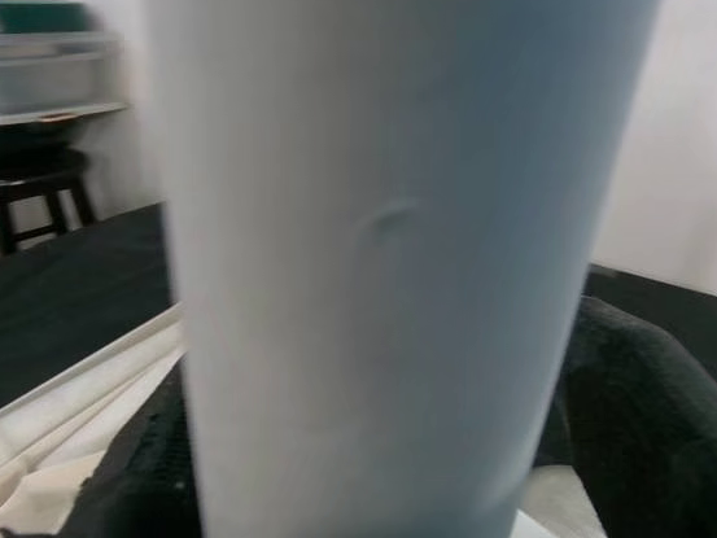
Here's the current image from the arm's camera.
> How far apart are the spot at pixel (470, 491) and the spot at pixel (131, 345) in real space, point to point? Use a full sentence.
The Euclidean distance from the spot at pixel (470, 491) to the spot at pixel (131, 345) measures 46.9 centimeters.
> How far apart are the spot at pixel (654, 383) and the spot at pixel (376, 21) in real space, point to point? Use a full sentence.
The Euclidean distance from the spot at pixel (654, 383) to the spot at pixel (376, 21) measures 5.3 centimeters.
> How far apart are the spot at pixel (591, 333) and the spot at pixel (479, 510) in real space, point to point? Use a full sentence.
The Euclidean distance from the spot at pixel (591, 333) to the spot at pixel (479, 510) measures 3.0 centimeters.
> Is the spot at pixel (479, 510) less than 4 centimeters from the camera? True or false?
false
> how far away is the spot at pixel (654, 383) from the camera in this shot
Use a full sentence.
The spot at pixel (654, 383) is at a depth of 6.4 centimeters.
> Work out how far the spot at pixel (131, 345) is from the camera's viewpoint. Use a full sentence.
The distance from the camera to the spot at pixel (131, 345) is 47.6 centimeters.
